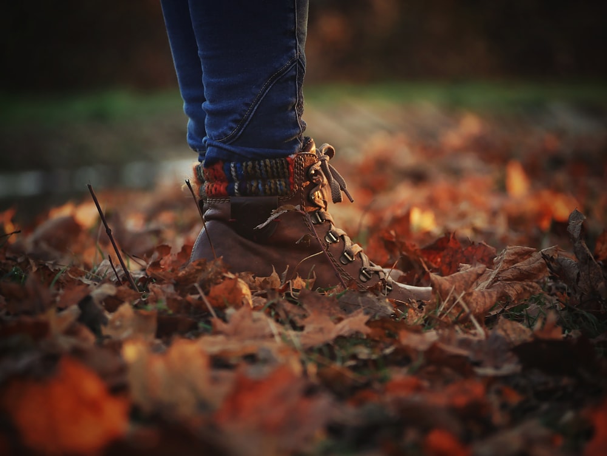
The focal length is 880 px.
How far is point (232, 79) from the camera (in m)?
0.883
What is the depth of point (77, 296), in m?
0.798
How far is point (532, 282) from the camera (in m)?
0.937
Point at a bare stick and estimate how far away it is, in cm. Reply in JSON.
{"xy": [111, 239], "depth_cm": 86.3}
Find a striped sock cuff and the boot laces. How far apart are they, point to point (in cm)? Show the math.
Striped sock cuff: at (246, 178), depth ≈ 91.4 cm
Boot laces: at (341, 234), depth ≈ 93.8 cm
Offset in the image plane ≈ 11.5 cm
Depth offset = 93.8 - 91.4 = 2.4 cm
Distance = √(offset in the image plane² + depth offset²) = √(11.5² + 2.4²) = 11.7 cm
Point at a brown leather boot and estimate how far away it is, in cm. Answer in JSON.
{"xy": [288, 223], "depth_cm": 92.1}
